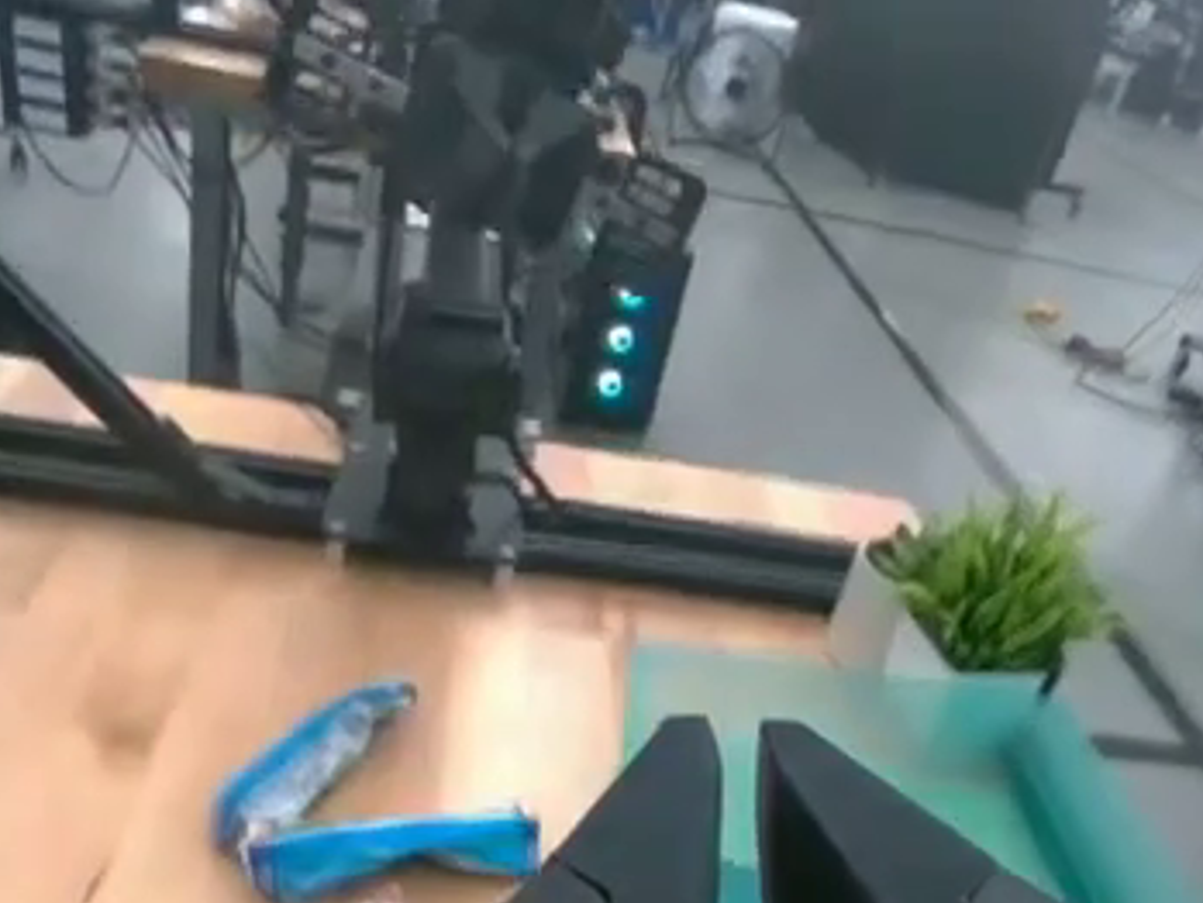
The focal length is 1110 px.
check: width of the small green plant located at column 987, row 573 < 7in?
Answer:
Yes
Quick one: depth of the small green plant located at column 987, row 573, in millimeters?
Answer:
634mm
